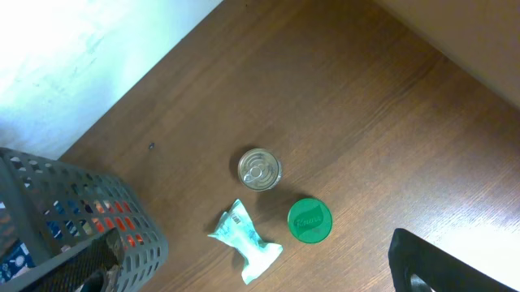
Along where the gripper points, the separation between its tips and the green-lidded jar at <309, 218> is 23.7 centimetres.
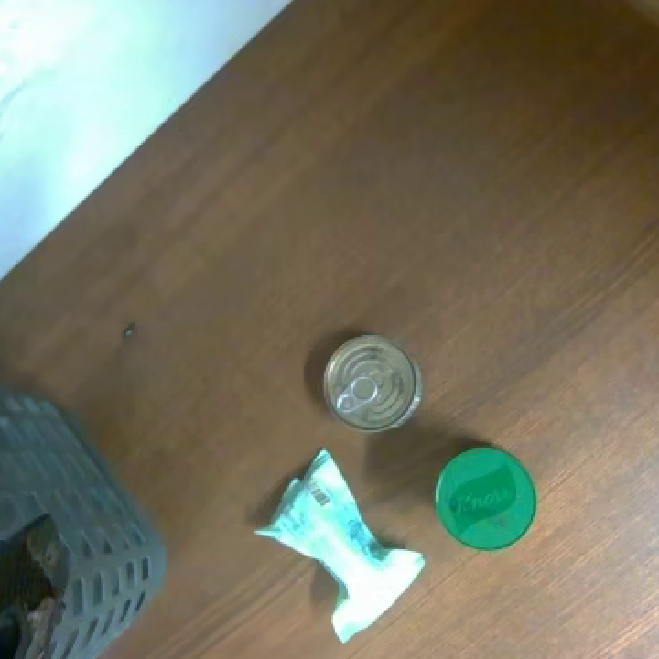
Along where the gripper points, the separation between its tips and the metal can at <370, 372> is 34.4 centimetres.
